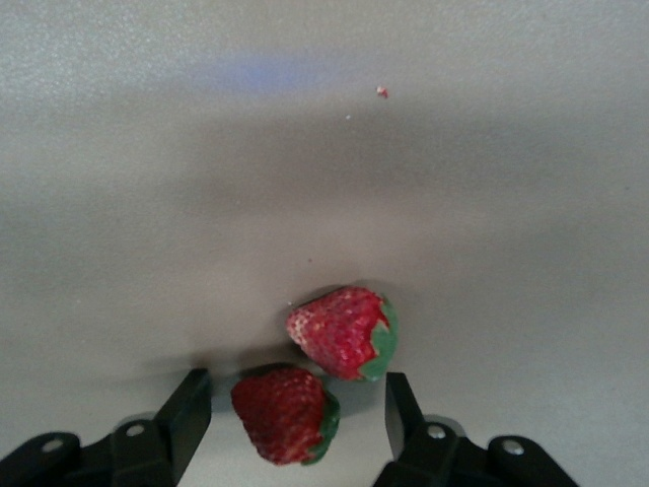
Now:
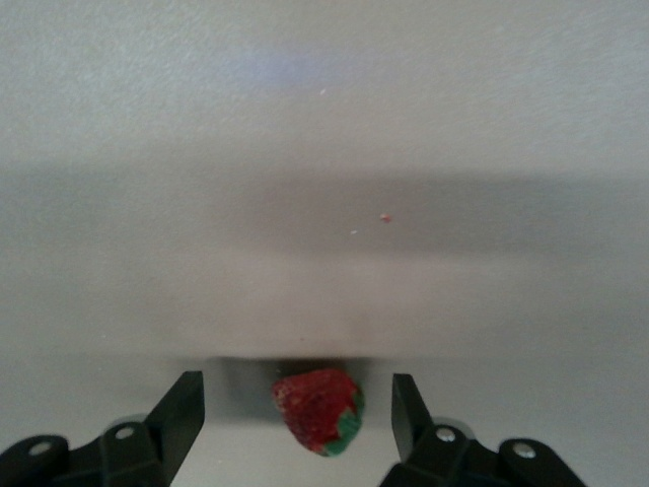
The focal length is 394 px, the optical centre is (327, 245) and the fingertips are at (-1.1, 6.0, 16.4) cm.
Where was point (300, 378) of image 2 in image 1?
[317, 303]
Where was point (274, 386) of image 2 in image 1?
[289, 319]
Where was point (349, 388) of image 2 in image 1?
[375, 301]
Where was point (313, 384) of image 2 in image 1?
[333, 305]
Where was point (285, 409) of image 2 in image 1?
[306, 339]
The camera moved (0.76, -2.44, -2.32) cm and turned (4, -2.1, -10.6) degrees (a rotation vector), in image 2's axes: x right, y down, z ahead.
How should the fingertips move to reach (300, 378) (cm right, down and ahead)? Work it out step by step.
Same point in image 1: (317, 303)
Lens distortion: small
Without the rotation = (317, 303) rotated by (-4, 2.1, 10.6) degrees = (318, 330)
Shift in y = 330 - 378 = -48 px
Pixels from centre = 330 - 245 = 85 px
Depth = (focal length * move down - pixels from centre * move ahead) / shift = (394 * (-2.44) - 85 * (-2.32)) / (-48) = (-961.36 - (-197.2)) / (-48) = -764.16 / (-48) = 15.9 cm
Right of the camera = (x - centre x) * depth / focal length = (300 - 327) * 15.9 / 394 = -1.1 cm
Down from the camera = (y - centre y) * depth / focal length = (378 - 245) * 15.9 / 394 = 5.4 cm
From the fingertips = (right, down, depth) - fingertips = (-1.1, 5.4, 15.9) - (-1.1, 6.0, 16.4) = (0.0, -0.6, -0.5) cm
If I closed now, would that point be between the fingertips? yes
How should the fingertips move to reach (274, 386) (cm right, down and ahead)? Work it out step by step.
Same point in image 1: (289, 319)
Lens distortion: small
Without the rotation = (289, 319) rotated by (-4, 2.1, 10.6) degrees = (287, 340)
Shift in y = 340 - 386 = -46 px
Pixels from centre = 340 - 245 = 95 px
Depth = (focal length * move down - pixels from centre * move ahead) / shift = (394 * (-2.44) - 95 * (-2.32)) / (-46) = (-961.36 - (-220.4)) / (-46) = -740.96 / (-46) = 16.1 cm
Right of the camera = (x - centre x) * depth / focal length = (274 - 327) * 16.1 / 394 = -2.2 cm
Down from the camera = (y - centre y) * depth / focal length = (386 - 245) * 16.1 / 394 = 5.8 cm
From the fingertips = (right, down, depth) - fingertips = (-2.2, 5.8, 16.1) - (-1.1, 6.0, 16.4) = (-1.1, -0.2, -0.3) cm
If I closed now, would that point be between the fingertips? yes
